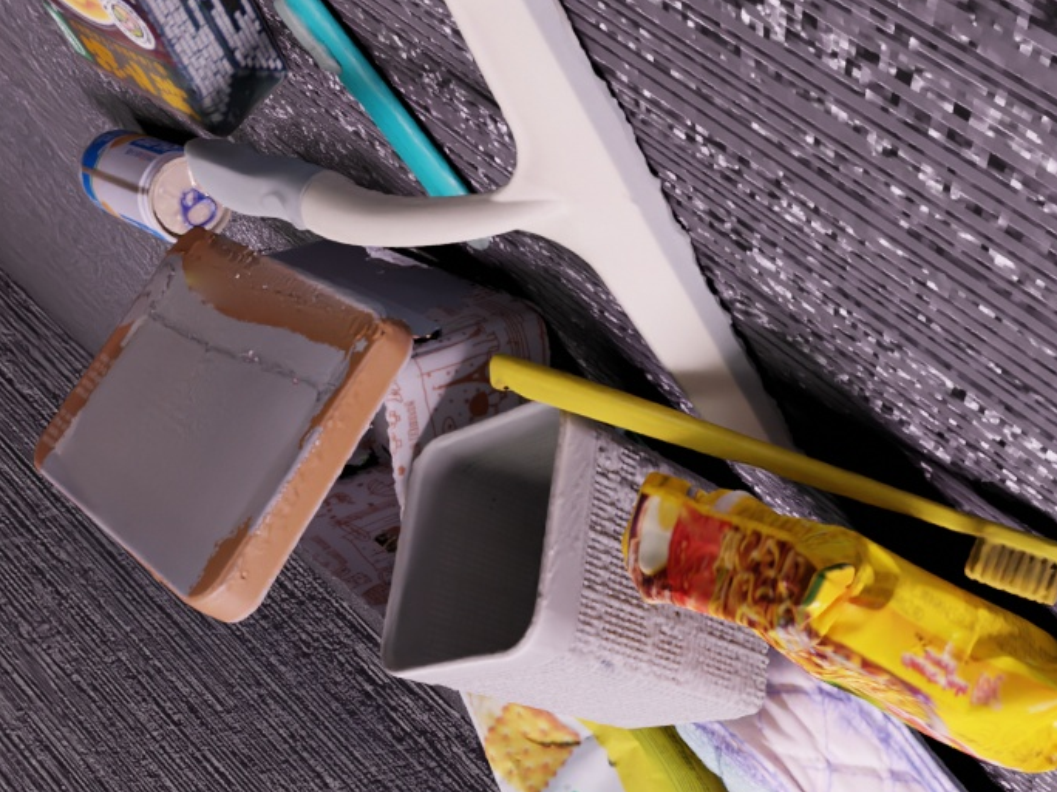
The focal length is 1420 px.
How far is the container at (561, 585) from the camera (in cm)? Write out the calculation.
Edge pixels: (382, 646), (767, 646)
Real size ≈ 13.8 cm
Size in pixels = 767 - 382 = 385 px
Distance = focal length · real size / size in pixels = 1420 · 13.8 / 385 = 50.9 cm
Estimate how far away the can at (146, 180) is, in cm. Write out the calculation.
Edge pixels: (85, 149), (228, 220)
Real size ≈ 9.4 cm
Size in pixels = √((228 - 85)² + (220 - 149)²) = 160 px
Distance = focal length · real size / size in pixels = 1420 · 9.4 / 160 = 83.4 cm
